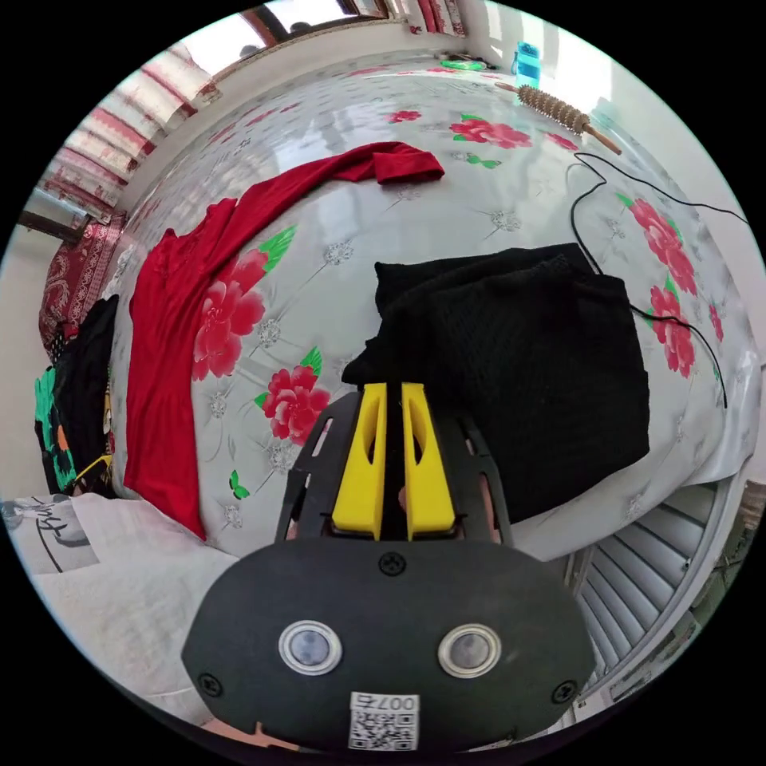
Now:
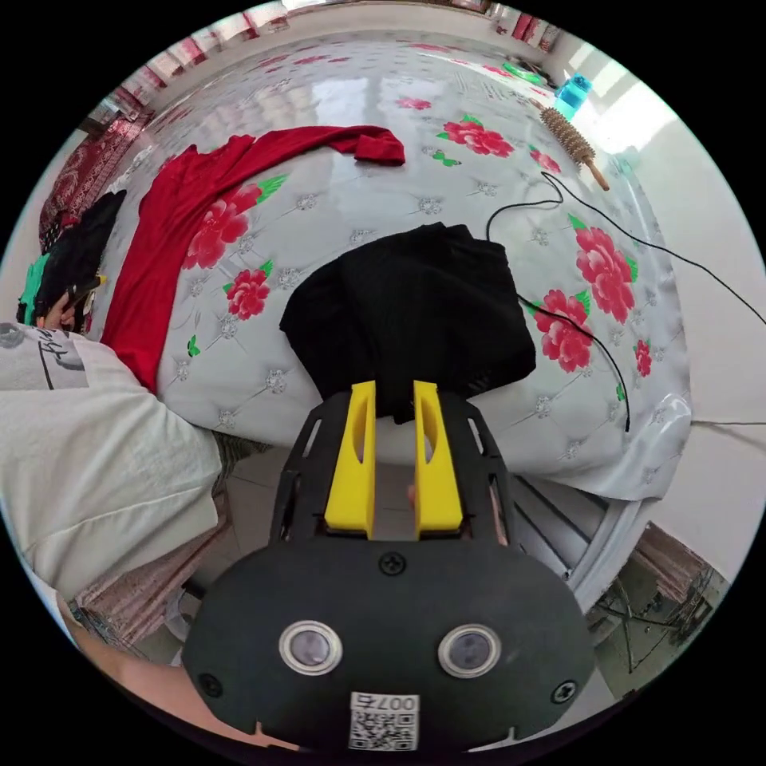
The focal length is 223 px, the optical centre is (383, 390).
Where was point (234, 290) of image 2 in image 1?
[274, 403]
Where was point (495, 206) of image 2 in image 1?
[565, 205]
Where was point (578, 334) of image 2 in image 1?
[681, 330]
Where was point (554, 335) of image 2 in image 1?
[670, 341]
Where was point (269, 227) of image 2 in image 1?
[295, 301]
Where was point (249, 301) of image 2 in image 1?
[301, 416]
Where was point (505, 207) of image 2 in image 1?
[574, 204]
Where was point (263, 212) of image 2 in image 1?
[279, 282]
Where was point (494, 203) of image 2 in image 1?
[562, 201]
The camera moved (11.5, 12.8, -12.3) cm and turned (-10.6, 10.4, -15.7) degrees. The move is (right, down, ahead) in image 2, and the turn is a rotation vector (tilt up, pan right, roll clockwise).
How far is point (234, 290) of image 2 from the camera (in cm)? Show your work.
In image 1: (274, 403)
Lens distortion: too large to triangulate
Depth ≈ 38.6 cm
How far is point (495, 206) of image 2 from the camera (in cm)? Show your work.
In image 1: (565, 205)
Lens distortion: too large to triangulate
Depth ≈ 36.1 cm
